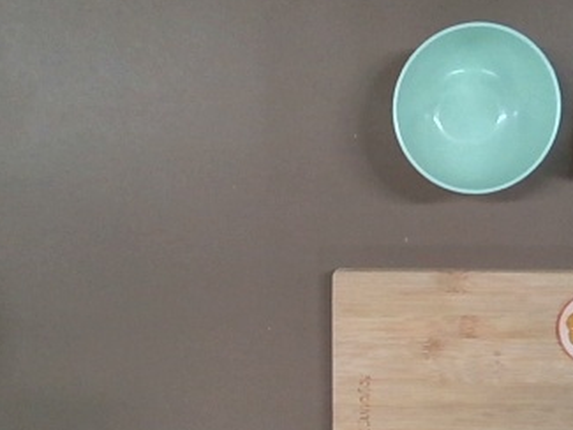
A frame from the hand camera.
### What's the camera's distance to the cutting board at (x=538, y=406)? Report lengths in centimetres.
The cutting board at (x=538, y=406) sits about 53.3 centimetres away.

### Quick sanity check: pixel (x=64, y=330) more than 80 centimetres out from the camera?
no

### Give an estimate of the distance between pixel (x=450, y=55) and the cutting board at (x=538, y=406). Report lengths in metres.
~0.289 metres

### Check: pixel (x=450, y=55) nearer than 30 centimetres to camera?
no

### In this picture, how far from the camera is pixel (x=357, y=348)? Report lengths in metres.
I'd say 0.552 metres.

